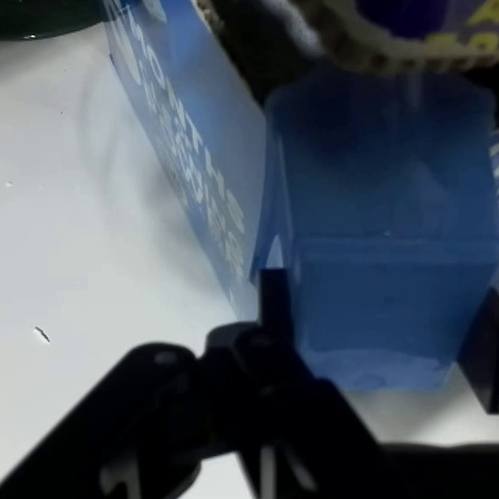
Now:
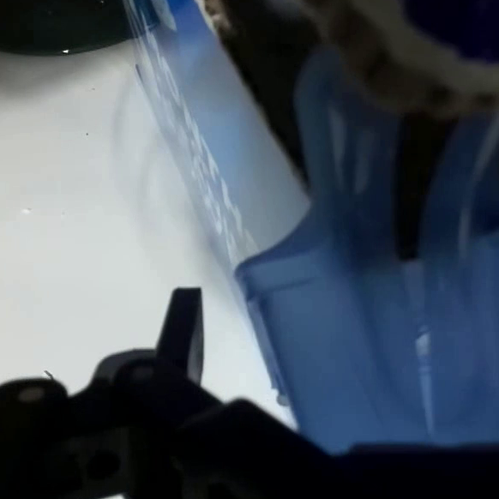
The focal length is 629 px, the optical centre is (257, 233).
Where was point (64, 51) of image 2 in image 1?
[31, 35]
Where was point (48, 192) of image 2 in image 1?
[27, 167]
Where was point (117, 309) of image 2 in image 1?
[98, 271]
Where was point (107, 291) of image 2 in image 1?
[88, 254]
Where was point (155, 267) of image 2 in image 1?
[131, 231]
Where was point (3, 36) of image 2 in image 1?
out of view
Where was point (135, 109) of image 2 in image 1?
[105, 89]
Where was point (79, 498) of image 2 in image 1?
on the gripper
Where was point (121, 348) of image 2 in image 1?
[103, 305]
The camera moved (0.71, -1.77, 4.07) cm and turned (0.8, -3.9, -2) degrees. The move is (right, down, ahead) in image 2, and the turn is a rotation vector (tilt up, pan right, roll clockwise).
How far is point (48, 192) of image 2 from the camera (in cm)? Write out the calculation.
Match in image 1: (27, 167)
Lens distortion: small
With the camera's turn undone = (27, 167) rotated by (-0.8, 3.9, 2) degrees = (77, 170)
Parallax in x = 77 - 48 = 29 px
Pixels from centre = 77 - 257 = -180 px
Depth = (focal length · move right - pixels from centre · move ahead) / parallax = (629 · 0.71 - (-180) · 4.07) / 29 = (446.59 - (-732.6)) / 29 = 1179.19 / 29 = 40.7 cm
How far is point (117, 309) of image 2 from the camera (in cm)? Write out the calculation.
Match in image 1: (98, 271)
Lens distortion: small
With the camera's turn undone = (98, 271) rotated by (-0.8, 3.9, 2) degrees = (141, 274)
Parallax in y = 274 - 309 = -35 px
Pixels from centre = 274 - 233 = 41 px
Depth = (focal length · move down - pixels from centre · move ahead) / parallax = (629 · (-1.77) - 41 · 4.07) / (-35) = (-1113.33 - 166.87) / (-35) = -1280.2 / (-35) = 36.6 cm
